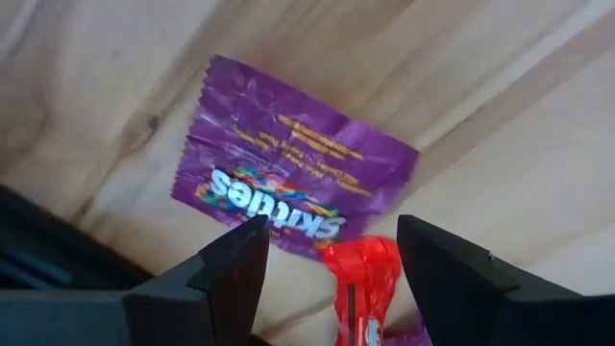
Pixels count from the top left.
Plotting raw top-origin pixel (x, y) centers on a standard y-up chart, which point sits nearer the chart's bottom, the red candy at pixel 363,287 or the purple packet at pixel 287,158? the purple packet
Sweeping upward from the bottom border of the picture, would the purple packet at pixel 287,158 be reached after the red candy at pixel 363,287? yes
